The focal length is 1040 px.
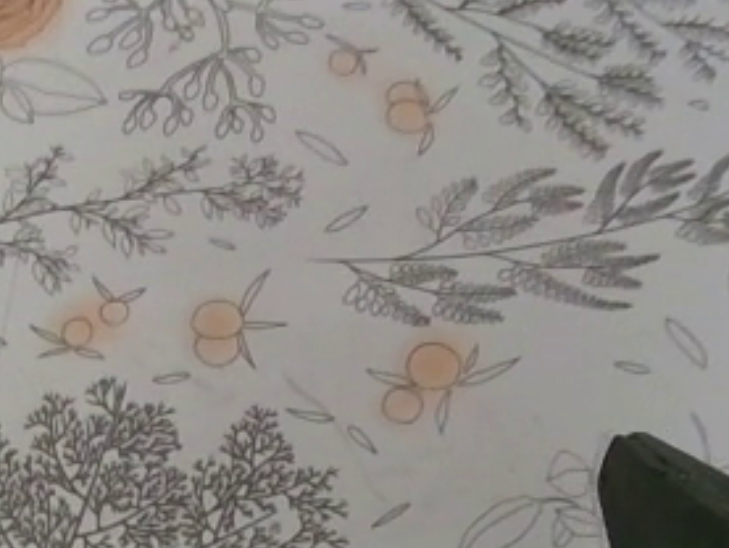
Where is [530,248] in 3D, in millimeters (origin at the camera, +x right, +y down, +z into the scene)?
(37, -5, 236)

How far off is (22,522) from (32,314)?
0.148 ft

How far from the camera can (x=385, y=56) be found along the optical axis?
0.819ft

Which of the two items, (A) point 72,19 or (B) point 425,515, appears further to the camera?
(A) point 72,19

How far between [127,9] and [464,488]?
0.138 m

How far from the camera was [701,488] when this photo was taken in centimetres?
11.9

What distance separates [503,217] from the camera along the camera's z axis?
0.780 ft

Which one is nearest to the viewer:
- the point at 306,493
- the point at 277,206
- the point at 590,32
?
the point at 306,493

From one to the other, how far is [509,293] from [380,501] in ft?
0.179

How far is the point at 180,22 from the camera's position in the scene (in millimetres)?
249

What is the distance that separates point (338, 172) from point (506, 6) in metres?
0.061

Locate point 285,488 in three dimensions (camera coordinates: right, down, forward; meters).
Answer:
(-0.017, 0.045, 0.213)

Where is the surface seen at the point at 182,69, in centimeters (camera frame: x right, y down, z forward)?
(-4.3, -4.8, 24.5)

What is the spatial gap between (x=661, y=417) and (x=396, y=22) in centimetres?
11.1

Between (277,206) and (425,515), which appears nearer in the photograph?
(425,515)

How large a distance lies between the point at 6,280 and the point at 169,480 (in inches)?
2.28

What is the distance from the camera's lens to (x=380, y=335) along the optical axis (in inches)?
8.89

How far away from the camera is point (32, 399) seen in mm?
215

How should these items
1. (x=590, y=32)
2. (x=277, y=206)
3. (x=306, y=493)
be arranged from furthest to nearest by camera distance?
1. (x=590, y=32)
2. (x=277, y=206)
3. (x=306, y=493)

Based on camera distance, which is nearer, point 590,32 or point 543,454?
point 543,454

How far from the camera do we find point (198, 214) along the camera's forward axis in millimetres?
233

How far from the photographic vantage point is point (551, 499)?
217 millimetres

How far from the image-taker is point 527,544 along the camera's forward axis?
213 millimetres
